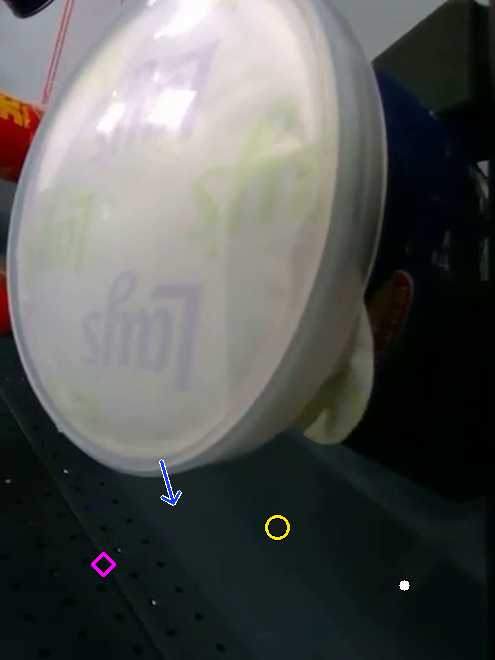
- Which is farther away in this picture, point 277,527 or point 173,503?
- Point 173,503
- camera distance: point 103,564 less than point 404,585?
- No
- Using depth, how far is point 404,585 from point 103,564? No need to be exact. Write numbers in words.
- Twenty-three centimetres
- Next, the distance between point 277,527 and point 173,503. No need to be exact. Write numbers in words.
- Eleven centimetres
